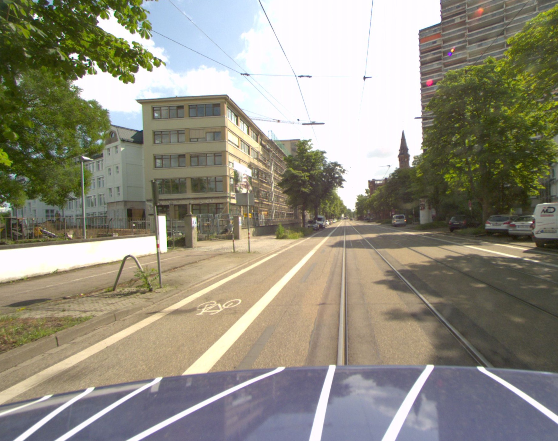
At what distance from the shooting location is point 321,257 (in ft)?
40.4

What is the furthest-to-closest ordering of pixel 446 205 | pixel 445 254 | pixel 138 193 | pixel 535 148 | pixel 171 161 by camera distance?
1. pixel 138 193
2. pixel 171 161
3. pixel 446 205
4. pixel 535 148
5. pixel 445 254

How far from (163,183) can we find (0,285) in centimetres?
4287

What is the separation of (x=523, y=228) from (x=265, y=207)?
55.4 m

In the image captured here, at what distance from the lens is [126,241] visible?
13159 millimetres

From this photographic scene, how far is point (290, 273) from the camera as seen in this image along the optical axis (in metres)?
9.18

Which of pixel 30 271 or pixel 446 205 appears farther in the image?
pixel 446 205

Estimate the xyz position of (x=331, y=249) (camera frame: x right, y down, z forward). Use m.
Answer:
(2.99, 1.61, 15.68)

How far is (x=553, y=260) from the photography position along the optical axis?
8504 millimetres

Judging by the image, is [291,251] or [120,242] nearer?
[120,242]

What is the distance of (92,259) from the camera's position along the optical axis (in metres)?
11.7

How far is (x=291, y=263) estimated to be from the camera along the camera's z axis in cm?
1116

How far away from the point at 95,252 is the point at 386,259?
35.2 feet

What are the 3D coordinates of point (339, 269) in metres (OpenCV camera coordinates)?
(2.06, 1.64, 9.38)

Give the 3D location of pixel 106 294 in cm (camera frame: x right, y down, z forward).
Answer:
(-410, 182, 809)

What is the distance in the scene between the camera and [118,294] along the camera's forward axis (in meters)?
8.18

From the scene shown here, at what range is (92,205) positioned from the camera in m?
78.6

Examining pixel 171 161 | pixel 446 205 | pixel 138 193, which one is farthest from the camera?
pixel 138 193

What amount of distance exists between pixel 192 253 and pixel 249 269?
20.9ft

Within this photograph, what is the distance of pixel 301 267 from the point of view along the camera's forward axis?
33.0ft

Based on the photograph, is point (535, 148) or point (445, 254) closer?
point (445, 254)

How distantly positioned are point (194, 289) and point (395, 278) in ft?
17.7

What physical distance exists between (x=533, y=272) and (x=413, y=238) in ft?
43.0
